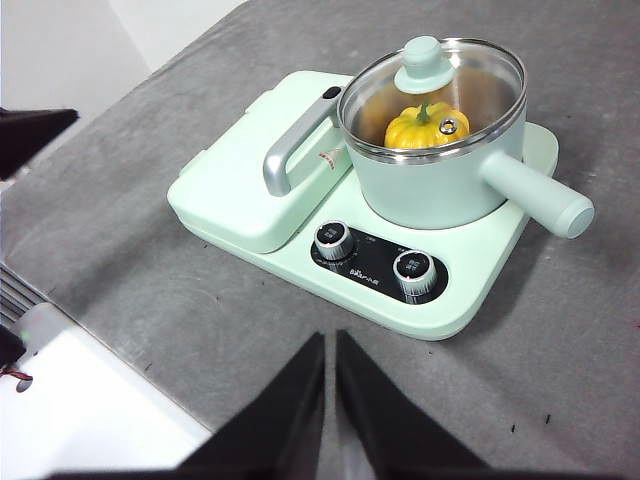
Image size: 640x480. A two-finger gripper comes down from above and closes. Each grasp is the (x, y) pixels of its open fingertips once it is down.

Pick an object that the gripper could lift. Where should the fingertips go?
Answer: [[384, 283], [448, 269]]

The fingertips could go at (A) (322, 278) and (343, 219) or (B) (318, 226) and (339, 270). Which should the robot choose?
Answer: B

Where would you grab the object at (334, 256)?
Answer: [[302, 240], [367, 255]]

